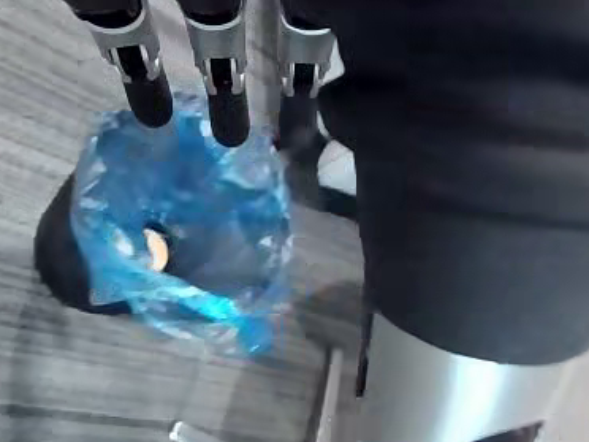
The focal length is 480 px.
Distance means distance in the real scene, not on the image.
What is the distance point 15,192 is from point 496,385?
0.603 metres

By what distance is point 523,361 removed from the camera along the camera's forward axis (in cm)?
7.2

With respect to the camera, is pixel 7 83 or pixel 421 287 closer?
pixel 421 287

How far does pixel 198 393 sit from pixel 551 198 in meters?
0.668

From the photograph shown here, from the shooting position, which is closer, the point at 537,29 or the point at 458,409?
the point at 537,29

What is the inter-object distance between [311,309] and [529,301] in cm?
72.6

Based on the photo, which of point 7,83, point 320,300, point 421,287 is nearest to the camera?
point 421,287

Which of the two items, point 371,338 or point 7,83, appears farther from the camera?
point 7,83

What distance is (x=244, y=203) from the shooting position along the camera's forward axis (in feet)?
1.713

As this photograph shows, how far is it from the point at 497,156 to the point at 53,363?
617 mm

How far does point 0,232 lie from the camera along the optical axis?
55.0cm

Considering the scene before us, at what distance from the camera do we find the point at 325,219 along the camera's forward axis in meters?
0.820

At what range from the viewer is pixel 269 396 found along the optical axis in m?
0.716

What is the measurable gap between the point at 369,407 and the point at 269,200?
42.1 cm

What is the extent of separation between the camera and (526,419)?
0.077 metres

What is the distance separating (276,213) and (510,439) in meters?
0.429

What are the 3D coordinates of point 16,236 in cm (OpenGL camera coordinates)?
(-31.4, -1.7, -55.9)

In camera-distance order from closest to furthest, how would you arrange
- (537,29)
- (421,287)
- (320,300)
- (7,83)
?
(537,29)
(421,287)
(7,83)
(320,300)

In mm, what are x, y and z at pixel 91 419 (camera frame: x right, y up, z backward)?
(-239, -232, -586)

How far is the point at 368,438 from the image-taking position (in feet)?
0.300

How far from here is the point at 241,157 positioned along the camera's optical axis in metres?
0.498

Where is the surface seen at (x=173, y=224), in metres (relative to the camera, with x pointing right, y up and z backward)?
(-0.144, -0.003, -0.577)

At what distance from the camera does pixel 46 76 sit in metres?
0.592
